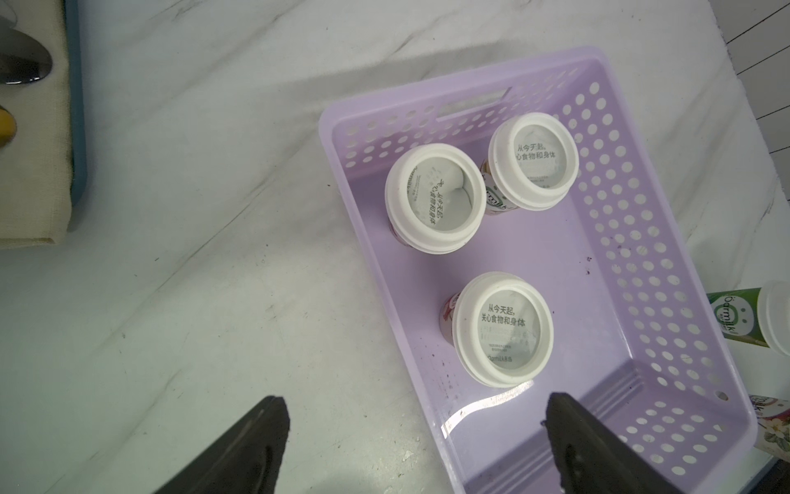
[request] To pick up the yogurt cup at 495,320, how wide is it across?
[reply] 6.8cm
[request] how wide would u say the white lid at 533,134 is
[reply] 7.0cm
[request] Which has more distance from the camera: the lilac basket or the white lid at 533,134?
[reply] the lilac basket
[request] Let me know the depth of the yogurt cup at 495,320.
[reply] 18.6cm
